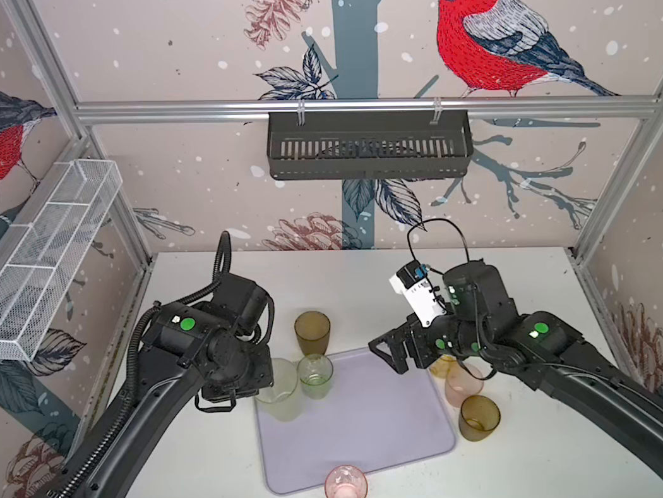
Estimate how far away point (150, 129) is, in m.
1.008
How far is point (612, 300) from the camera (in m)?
1.133
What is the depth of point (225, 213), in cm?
117.1
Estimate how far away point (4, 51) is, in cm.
77.9
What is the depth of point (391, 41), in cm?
87.9
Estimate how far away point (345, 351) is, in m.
1.031
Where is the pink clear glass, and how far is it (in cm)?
(346, 489), 83.8 cm
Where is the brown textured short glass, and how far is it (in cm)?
(478, 416), 89.9 cm
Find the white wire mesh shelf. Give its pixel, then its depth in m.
(12, 316), 0.715 m
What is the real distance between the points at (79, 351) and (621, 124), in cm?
126.4
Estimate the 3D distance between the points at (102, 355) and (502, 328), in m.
0.930
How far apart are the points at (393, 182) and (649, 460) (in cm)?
81.2
